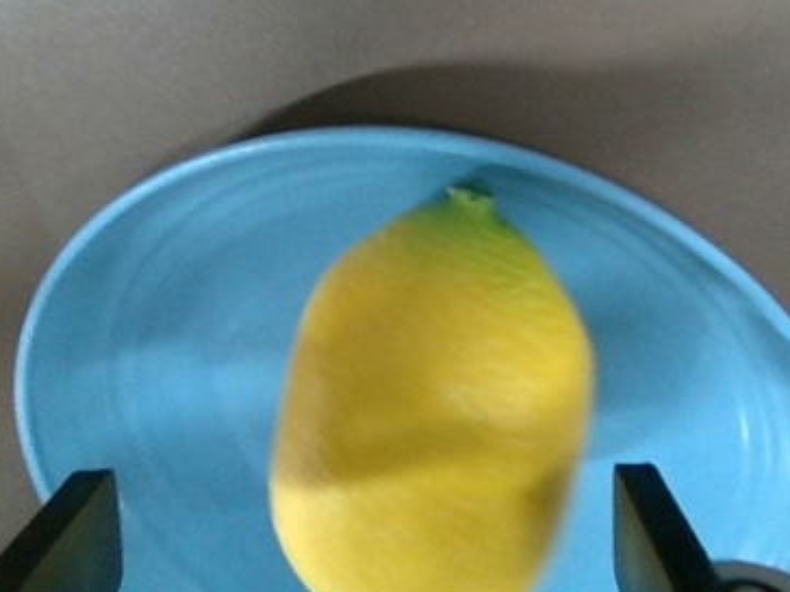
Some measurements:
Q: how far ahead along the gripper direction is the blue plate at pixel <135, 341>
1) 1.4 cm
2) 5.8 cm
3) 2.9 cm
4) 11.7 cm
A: 2) 5.8 cm
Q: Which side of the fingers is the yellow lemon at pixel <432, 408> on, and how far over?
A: 1.2 cm right.
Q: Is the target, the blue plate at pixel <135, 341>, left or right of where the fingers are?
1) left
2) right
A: 1) left
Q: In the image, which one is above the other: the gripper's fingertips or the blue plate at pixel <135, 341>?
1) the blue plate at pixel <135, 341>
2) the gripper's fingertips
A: 1) the blue plate at pixel <135, 341>
